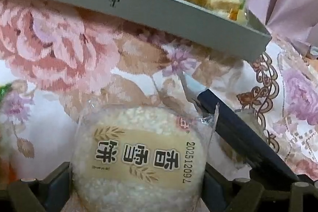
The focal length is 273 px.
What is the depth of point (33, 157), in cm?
20.0
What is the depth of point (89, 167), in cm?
13.2
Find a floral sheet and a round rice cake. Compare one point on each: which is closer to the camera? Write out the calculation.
Floral sheet: pixel (45, 45), depth ≈ 26.6 cm
Round rice cake: pixel (138, 167), depth ≈ 12.6 cm
Depths: 12.6 < 26.6
Answer: round rice cake
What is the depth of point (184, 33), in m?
0.250
